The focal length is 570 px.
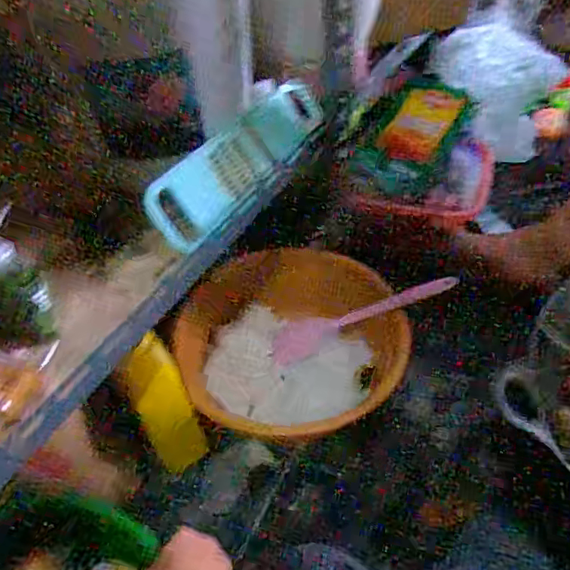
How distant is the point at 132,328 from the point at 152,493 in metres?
0.180

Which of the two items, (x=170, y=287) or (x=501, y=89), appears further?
(x=501, y=89)

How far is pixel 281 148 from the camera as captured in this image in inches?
25.27

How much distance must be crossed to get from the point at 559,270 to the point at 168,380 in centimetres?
51.4

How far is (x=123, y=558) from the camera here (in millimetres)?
558

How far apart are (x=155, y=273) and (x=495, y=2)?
94.5 cm

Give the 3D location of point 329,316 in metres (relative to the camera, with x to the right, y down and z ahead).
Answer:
(0.059, 0.041, 0.756)

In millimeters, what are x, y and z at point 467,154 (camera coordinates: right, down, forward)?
(260, -186, 816)

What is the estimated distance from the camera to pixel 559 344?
2.291 ft

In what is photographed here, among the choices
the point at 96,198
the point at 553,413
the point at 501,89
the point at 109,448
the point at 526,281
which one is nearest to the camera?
the point at 96,198

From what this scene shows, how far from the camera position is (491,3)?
1135 millimetres

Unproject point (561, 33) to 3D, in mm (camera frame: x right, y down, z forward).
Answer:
(566, -515, 1172)

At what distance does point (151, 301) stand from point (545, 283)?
1.628 ft

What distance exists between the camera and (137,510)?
59.0 centimetres

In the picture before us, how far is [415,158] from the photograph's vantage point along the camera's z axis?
2.640 ft

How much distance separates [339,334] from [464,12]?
770mm

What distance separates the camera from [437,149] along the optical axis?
811 millimetres

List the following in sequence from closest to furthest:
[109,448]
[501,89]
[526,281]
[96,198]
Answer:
[96,198]
[109,448]
[526,281]
[501,89]

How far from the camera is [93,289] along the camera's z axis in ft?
1.793

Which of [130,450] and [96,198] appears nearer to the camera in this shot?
[96,198]

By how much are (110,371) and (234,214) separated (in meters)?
0.210

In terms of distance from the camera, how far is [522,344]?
708 millimetres

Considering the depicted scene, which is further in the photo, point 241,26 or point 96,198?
point 241,26
